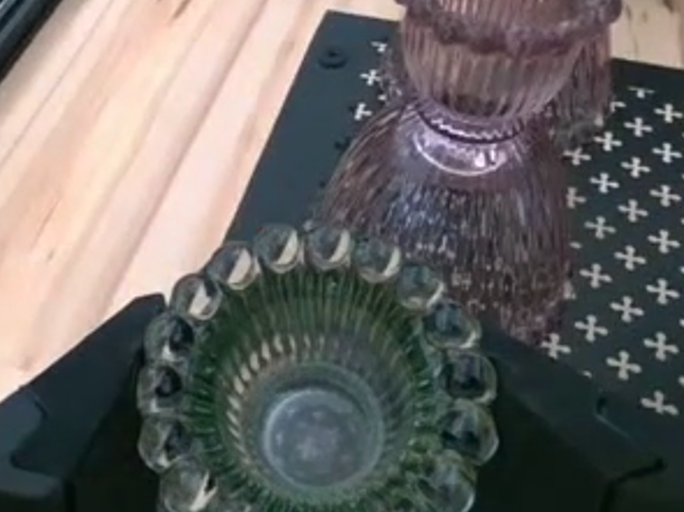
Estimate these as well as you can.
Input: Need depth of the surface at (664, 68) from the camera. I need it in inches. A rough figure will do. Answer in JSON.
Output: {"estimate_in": 10}
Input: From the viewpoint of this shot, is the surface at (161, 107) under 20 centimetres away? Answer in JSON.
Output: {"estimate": false}
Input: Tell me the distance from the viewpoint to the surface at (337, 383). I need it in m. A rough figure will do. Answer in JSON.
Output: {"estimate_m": 0.09}
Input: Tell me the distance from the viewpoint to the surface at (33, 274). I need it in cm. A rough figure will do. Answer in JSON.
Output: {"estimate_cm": 35}
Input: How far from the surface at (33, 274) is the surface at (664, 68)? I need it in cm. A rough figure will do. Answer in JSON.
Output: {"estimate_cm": 28}
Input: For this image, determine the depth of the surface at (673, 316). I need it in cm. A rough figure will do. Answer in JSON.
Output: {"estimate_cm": 21}
